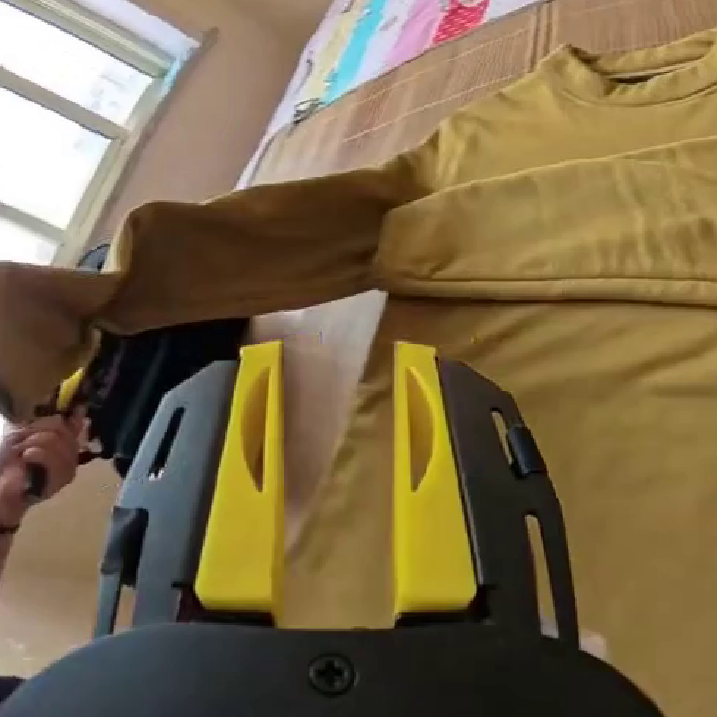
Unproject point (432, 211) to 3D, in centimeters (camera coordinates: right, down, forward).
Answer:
(7.8, -15.2, 40.6)

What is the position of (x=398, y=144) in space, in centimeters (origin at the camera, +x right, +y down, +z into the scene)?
(6.8, -34.1, 60.1)

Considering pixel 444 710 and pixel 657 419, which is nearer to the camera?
pixel 444 710

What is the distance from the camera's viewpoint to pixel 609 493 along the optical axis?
0.796 ft

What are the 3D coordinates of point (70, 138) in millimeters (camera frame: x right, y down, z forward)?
(-1277, -1006, 1393)

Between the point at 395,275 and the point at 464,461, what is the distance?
363 mm

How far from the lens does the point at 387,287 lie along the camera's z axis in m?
0.441

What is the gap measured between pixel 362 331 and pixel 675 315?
1.117ft

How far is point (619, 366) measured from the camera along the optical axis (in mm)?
266

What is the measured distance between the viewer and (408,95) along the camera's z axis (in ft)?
2.077

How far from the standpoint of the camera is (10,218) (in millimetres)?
1283

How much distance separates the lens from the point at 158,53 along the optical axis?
153.2 cm

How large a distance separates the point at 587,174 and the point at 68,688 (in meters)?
0.436

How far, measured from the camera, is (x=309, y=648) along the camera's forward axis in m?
0.047

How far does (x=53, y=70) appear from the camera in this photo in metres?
1.278

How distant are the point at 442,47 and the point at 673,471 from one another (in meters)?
0.754

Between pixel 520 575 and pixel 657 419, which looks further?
pixel 657 419

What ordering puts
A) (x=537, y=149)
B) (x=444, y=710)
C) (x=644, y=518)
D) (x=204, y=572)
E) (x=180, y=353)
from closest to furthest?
(x=444, y=710) < (x=204, y=572) < (x=644, y=518) < (x=537, y=149) < (x=180, y=353)

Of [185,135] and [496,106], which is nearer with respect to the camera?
[496,106]

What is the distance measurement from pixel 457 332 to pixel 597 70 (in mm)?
342

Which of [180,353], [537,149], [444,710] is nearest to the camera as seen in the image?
[444,710]

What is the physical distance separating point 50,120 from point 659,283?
217.0cm

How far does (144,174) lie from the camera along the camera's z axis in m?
1.498
